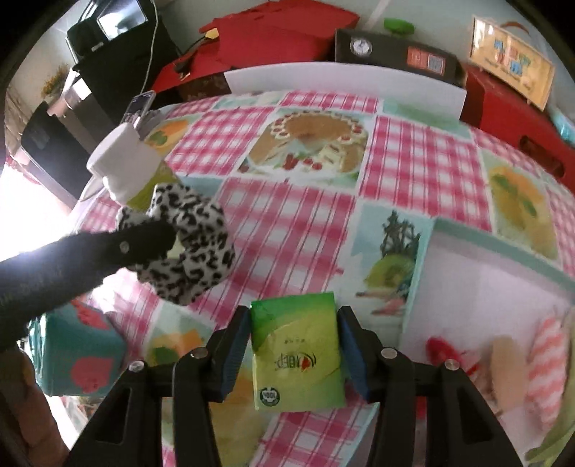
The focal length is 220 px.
Prompt: From the camera, how far is the surface at (306,414) in m? Number only.
Response: 0.106

Prompt: Find the depth of the surface at (429,257). Report lengths in m. Number only.
Response: 0.128

Prompt: Which is nearer to us in this shot, the surface at (450,157) or the surface at (229,421)?
Response: surface at (229,421)

Prompt: I'm trying to tell which is farther from the camera, the surface at (185,366) or the surface at (465,153).
Response: surface at (465,153)

Prompt: Under 0.073m from the camera, the surface at (394,202)? Yes or no?
Response: no

Prompt: dist the surface at (185,366) to the surface at (229,421) in m? Number only.
Response: 0.083

Prompt: Tell me how far it is between the surface at (465,153) and the surface at (450,157). Report lengths in m. Number only.
Response: 0.028

